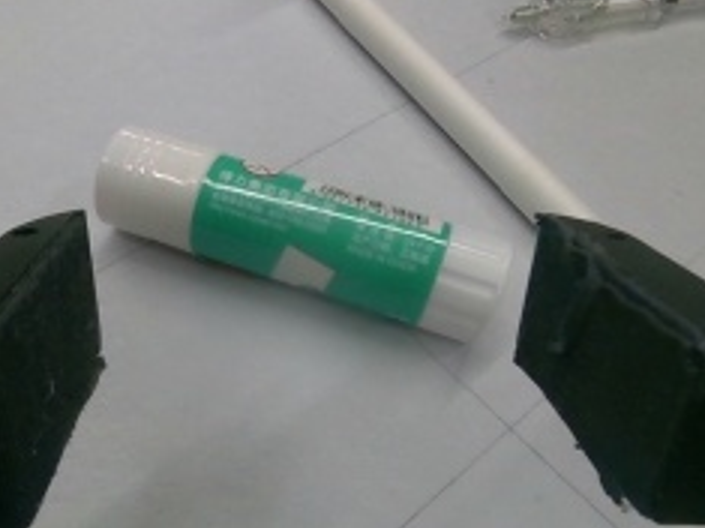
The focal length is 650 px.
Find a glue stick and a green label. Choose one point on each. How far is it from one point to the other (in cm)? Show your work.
Glue stick: at (409, 265), depth ≈ 14.2 cm
Green label: at (340, 244), depth ≈ 14.4 cm
Offset in the image plane ≈ 1.6 cm
Depth offset = 14.4 - 14.2 = 0.2 cm
Distance = √(offset in the image plane² + depth offset²) = √(1.6² + 0.2²) = 1.6 cm
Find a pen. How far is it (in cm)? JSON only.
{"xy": [568, 13], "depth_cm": 23.6}
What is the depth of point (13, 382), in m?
0.079
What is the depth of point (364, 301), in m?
0.149
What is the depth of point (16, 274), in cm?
8.7
